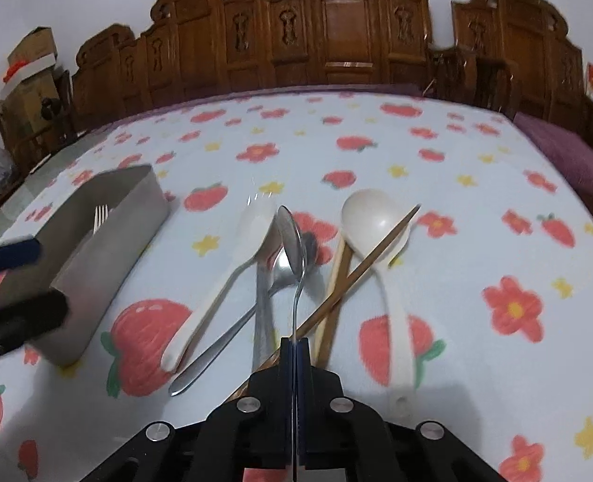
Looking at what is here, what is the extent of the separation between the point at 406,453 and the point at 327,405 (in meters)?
0.028

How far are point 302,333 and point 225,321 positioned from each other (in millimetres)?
54

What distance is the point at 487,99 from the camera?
0.654 meters

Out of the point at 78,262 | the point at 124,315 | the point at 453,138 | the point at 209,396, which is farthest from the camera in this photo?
the point at 453,138

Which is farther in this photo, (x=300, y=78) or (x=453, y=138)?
(x=300, y=78)

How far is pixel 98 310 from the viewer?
18.8cm

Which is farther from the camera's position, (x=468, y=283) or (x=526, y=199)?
(x=526, y=199)

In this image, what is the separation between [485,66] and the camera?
0.580 metres

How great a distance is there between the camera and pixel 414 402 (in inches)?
5.05

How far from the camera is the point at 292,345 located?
4.34 inches

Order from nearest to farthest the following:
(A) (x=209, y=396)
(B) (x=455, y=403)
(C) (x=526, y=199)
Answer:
(B) (x=455, y=403), (A) (x=209, y=396), (C) (x=526, y=199)

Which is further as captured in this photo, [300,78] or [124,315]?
[300,78]

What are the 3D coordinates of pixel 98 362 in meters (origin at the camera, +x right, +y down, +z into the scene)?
(-0.146, 0.084, 0.162)

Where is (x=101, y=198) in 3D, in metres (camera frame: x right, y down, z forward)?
(-0.241, -0.061, 0.300)

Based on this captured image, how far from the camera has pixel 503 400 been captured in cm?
11.6

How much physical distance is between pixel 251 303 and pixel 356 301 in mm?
70

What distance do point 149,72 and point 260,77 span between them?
2.158 feet

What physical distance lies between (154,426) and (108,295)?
0.182 meters

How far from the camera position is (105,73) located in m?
1.259

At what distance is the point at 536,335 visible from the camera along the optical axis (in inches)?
5.54

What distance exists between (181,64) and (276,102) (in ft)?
3.371

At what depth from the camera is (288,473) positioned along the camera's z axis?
10.8 centimetres

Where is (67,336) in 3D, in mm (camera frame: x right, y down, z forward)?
(-169, 64, 154)
